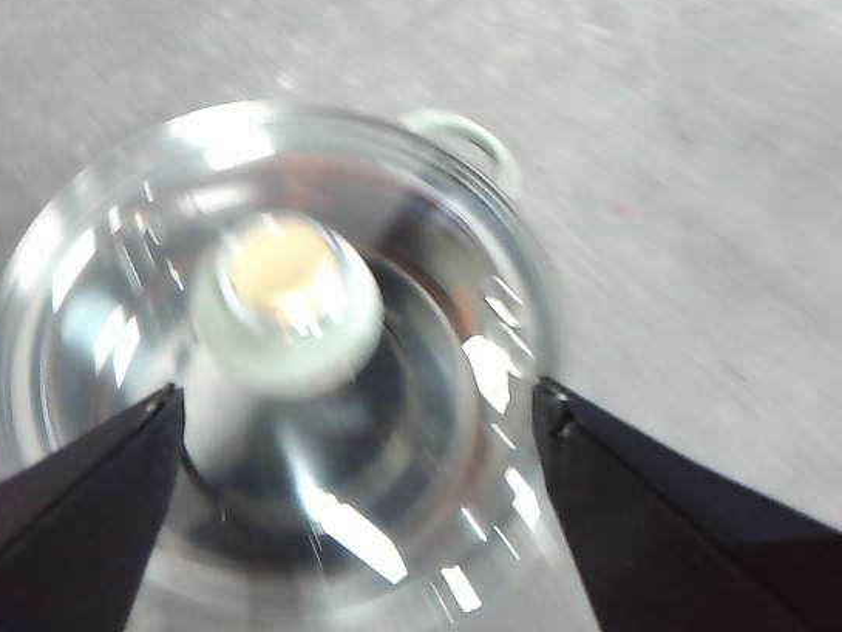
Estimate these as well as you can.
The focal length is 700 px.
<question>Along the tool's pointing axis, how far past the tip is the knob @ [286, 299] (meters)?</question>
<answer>Close to 0.110 meters.</answer>
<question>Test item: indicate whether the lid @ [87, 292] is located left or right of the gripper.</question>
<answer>Confirmed: left.</answer>
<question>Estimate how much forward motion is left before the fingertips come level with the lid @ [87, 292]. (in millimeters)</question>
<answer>About 181 millimeters, forward only.</answer>
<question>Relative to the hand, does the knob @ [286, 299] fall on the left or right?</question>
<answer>From what I can see, left.</answer>
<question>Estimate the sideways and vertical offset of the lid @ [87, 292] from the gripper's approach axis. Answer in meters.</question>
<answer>The alignment correction needed for the lid @ [87, 292] in the gripper's frame is 0.124 meters to the left and 0.054 meters down.</answer>
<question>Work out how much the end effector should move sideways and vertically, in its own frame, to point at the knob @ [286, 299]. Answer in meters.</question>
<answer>Move 0.025 meters to the left and 0.026 meters down.</answer>
